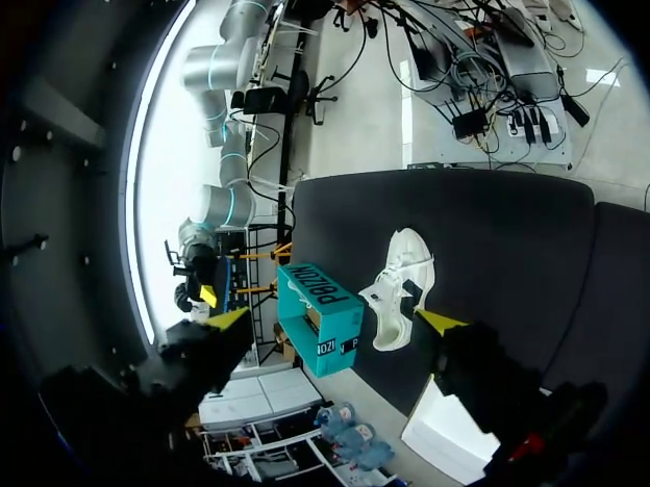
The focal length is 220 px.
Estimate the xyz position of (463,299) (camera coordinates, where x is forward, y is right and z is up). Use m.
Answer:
(0.378, 0.283, -0.117)

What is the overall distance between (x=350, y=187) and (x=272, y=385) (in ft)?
10.981

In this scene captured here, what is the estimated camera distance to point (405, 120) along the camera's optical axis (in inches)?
53.35

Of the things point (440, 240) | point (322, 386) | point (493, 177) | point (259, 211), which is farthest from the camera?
point (259, 211)

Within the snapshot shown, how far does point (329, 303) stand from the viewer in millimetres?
661

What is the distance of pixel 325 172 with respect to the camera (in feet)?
7.850

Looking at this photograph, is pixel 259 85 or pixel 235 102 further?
pixel 259 85

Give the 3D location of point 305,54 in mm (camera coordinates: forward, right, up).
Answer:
(2750, -356, 3275)

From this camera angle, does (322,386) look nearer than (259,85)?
No

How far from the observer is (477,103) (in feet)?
2.369

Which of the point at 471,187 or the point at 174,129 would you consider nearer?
the point at 471,187

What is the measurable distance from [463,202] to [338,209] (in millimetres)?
475

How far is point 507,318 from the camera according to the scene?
0.284m

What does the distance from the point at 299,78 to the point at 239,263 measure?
99.23 inches

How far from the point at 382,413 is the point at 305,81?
3.603 metres

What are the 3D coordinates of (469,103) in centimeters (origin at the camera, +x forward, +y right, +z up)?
(77.0, 74.0, 71.3)

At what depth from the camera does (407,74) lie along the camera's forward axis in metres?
1.208

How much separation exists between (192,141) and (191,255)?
3.071 m

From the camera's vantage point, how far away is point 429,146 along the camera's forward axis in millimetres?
1218

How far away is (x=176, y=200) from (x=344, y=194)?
9.650ft

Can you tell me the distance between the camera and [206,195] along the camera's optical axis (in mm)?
492

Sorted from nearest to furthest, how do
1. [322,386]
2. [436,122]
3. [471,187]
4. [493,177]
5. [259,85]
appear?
[493,177] < [471,187] < [436,122] < [259,85] < [322,386]

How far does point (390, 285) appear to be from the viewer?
0.440 meters
